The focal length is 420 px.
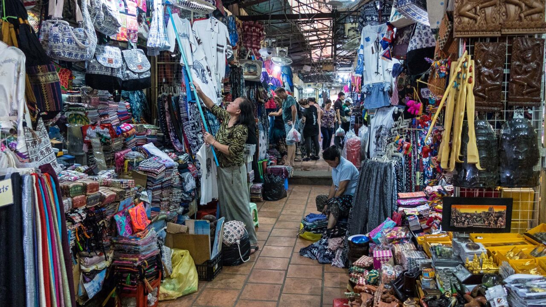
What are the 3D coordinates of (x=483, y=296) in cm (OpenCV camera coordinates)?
(98, 66, 193)

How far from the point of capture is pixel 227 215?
4.78 meters

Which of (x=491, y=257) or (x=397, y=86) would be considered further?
(x=397, y=86)

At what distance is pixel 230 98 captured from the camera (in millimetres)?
6547

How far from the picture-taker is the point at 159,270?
347 cm

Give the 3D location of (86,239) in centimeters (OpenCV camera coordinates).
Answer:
(-130, 60, 292)

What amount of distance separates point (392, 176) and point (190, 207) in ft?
7.98

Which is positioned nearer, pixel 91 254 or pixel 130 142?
pixel 91 254

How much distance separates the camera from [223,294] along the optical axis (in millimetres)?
3752

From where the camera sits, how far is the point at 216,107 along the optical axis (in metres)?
4.86

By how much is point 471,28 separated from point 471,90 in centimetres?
34

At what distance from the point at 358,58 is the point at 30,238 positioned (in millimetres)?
5465

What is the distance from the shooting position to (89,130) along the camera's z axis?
12.9ft

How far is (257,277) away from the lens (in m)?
4.14

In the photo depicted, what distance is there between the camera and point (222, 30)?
17.7 feet

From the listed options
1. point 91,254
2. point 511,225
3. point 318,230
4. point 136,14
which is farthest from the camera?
point 318,230

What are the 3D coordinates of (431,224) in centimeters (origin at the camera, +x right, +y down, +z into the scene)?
(122, 55, 321)

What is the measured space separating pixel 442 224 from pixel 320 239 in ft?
9.05

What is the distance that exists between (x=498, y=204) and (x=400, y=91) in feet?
8.47

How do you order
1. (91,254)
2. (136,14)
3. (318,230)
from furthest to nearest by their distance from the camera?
(318,230)
(136,14)
(91,254)

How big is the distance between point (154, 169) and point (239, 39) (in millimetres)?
3734

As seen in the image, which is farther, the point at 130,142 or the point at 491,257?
the point at 130,142

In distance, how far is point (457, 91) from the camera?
6.86 ft
